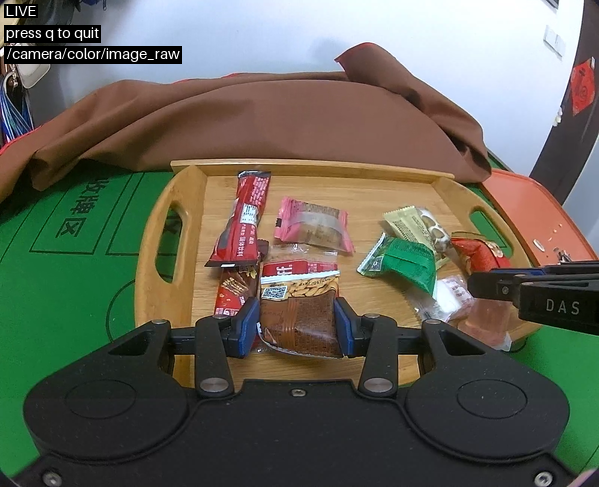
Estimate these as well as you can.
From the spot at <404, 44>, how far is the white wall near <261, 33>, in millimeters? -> 437 mm
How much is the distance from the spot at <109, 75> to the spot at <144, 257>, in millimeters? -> 840 mm
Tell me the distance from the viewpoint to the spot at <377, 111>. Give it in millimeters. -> 402 mm
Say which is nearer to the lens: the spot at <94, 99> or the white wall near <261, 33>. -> The spot at <94, 99>
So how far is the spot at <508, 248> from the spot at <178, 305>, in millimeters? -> 336 mm
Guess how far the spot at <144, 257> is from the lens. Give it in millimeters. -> 168 mm
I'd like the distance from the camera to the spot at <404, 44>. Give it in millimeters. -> 677 mm
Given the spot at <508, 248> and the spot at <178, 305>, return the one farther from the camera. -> The spot at <508, 248>
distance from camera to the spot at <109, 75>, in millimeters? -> 616 mm
